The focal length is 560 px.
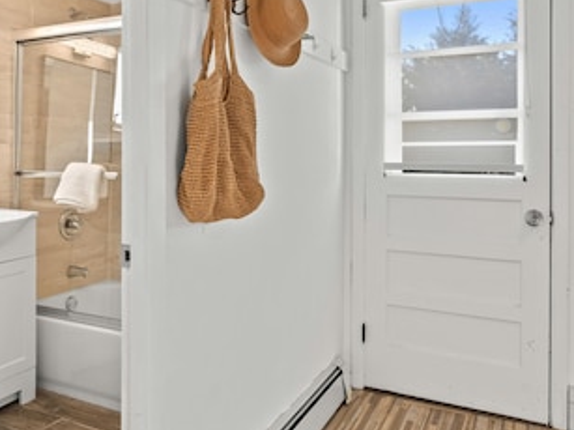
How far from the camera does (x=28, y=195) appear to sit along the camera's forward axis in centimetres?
293

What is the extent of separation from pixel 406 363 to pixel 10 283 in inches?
72.7

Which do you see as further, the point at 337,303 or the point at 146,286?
the point at 337,303

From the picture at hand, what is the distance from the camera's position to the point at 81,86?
2.92m

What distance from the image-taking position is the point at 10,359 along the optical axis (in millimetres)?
2522

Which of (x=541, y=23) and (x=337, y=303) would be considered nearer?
(x=541, y=23)

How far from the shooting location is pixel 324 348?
264cm

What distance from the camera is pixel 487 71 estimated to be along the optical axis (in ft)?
8.10

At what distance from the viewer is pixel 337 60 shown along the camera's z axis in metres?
2.53

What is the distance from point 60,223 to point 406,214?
182 centimetres

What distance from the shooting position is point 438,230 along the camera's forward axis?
264cm

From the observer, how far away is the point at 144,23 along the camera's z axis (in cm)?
131

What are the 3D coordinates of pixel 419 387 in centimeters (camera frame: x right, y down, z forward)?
(61, 79, 275)

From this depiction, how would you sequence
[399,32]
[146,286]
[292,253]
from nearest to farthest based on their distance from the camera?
[146,286], [292,253], [399,32]

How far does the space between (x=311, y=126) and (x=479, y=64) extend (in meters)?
0.83

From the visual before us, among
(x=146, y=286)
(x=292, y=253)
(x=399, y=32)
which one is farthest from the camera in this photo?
(x=399, y=32)

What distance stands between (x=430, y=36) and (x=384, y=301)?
1.27m

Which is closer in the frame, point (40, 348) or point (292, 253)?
point (292, 253)

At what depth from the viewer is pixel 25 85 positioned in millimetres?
2857

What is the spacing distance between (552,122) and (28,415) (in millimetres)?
2557

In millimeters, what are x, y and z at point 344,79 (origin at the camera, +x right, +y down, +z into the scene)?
(281, -665, 2697)

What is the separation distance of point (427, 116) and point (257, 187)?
1.26m

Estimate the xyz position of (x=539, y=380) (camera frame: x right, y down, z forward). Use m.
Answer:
(1.07, 0.69, 2.53)
